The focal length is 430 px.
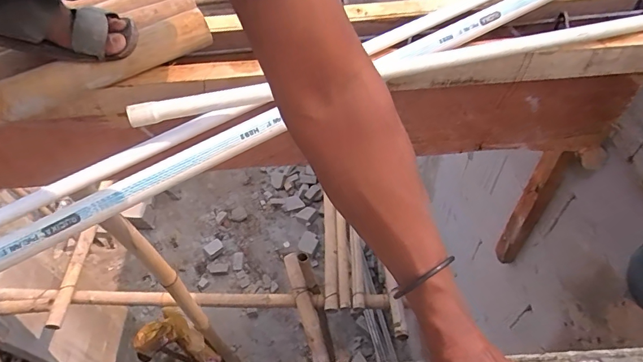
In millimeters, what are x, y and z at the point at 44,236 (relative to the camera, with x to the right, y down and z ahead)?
(-294, 59, 453)

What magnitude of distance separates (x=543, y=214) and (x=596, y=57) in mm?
556

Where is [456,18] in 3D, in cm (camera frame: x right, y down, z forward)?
(22.4, -26.9, 70.7)

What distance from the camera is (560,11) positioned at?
0.69 meters

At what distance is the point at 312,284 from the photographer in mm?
2060

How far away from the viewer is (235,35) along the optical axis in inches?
29.43

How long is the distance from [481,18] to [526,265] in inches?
32.40

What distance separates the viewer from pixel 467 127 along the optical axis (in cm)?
78.2

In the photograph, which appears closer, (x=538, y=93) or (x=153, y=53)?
(x=153, y=53)

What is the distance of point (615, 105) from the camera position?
757 millimetres

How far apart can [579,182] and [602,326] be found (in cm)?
29.8

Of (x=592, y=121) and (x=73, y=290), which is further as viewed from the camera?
(x=73, y=290)

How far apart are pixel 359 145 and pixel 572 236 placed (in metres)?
0.84

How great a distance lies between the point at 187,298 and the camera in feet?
5.10

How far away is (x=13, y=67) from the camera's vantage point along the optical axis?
1.966ft

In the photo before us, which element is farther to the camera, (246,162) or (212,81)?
(246,162)

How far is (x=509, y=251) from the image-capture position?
1.27 metres

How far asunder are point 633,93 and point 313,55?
2.235ft

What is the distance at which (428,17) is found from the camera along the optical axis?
0.69 metres

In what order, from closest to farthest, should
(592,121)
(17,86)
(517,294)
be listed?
(17,86)
(592,121)
(517,294)

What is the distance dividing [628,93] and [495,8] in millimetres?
294

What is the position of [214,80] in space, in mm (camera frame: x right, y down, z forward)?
(-155, -145, 616)

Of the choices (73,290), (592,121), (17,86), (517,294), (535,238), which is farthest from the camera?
(73,290)
